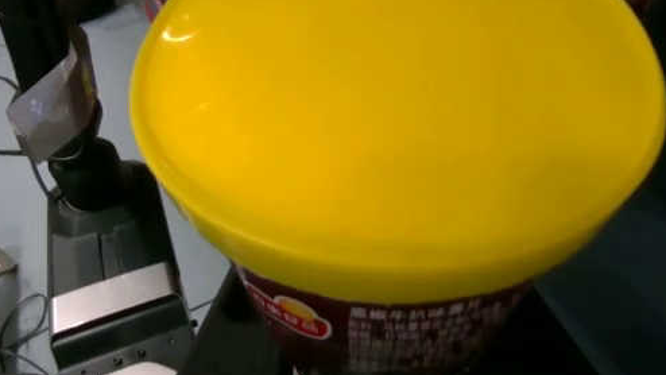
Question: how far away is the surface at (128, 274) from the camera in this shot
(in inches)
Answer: about 22.4 inches

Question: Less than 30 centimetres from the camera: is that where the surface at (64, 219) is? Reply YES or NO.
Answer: NO

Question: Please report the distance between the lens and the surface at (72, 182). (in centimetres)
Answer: about 58.3 centimetres

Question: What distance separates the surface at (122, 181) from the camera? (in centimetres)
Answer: about 62.7 centimetres

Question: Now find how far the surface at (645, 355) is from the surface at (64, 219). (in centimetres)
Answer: about 68.6 centimetres

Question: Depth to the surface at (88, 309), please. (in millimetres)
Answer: about 533 millimetres

